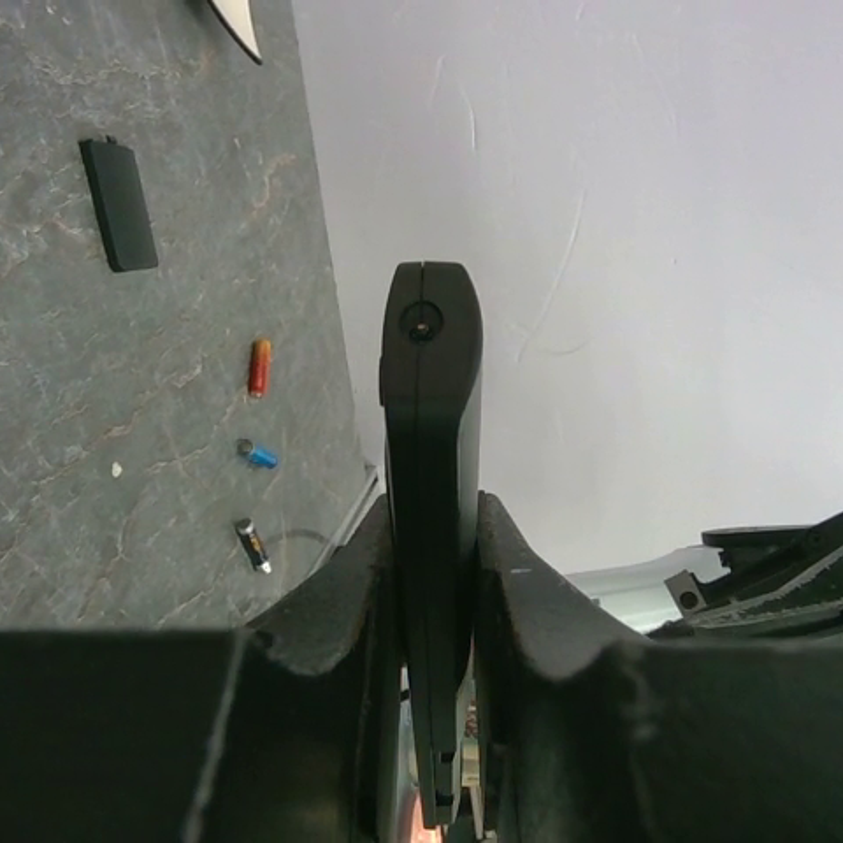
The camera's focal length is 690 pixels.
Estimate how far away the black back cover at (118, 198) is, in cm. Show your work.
Physical size ≈ 5.8 cm
Edges: (104, 139), (136, 271)
Size in pixels = √((136 − 104)² + (271 − 139)²) = 136 px
Distance = focal length × physical size ÷ size in pixels = 690 × 5.8 ÷ 136 = 29.4 cm
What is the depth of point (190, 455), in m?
0.367
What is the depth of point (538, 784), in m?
0.059
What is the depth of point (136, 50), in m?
0.353
